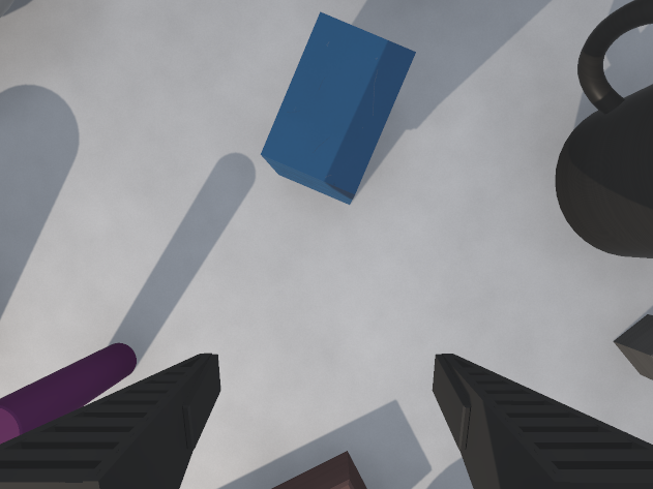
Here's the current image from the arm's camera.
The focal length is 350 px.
Query: Find the distance between the cylinder seen at column 62, row 391 and the camera. Report lengths in centimetres. Reply in plain English.
Result: Looks like 15.1 cm.
Query: Can you measure the block seen at column 336, row 108 to the surface at column 290, row 306? Report lengths in centimetres. Reply in plain English.
Result: Looks like 11.0 cm.
Query: I need to know: is the surface at column 290, row 306 over 10 cm from the camera?
Result: Yes
Query: Range to the block seen at column 336, row 108? Report lengths in centimetres. Reply in plain English.
Result: I'd say 15.0 cm.
Query: the surface at column 166, row 154 further than 30 cm from cam
Result: No
Query: Under 30 cm from the camera, the surface at column 404, row 155?
Result: Yes
Query: Estimate the camera's range to the surface at column 108, row 272. Report lengths in centimetres. Reply in plain English.
Result: It's roughly 20.4 cm from the lens.
